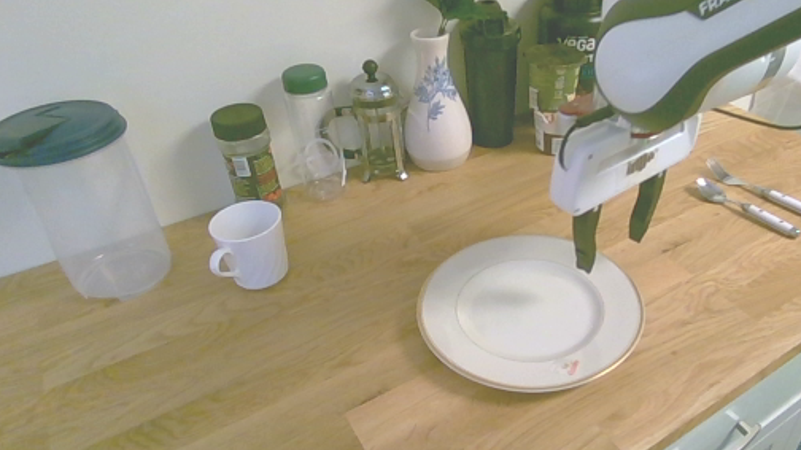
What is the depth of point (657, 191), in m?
0.712
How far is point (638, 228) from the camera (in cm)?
74.0
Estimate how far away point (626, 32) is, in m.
0.439
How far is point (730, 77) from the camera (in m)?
0.454
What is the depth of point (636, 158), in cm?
63.4
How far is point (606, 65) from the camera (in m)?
0.459
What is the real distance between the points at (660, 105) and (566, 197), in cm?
17.5
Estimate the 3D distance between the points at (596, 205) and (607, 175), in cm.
3.9
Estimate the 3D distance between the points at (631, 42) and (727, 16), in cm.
6.9
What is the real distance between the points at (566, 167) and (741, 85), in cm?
17.5
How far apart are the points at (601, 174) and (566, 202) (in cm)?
4.4
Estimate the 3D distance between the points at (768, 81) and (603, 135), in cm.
14.7
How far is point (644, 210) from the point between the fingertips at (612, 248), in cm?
5.7
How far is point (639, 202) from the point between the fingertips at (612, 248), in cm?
6.2
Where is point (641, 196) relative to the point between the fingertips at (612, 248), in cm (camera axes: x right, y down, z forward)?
3.1, -6.1, -1.0
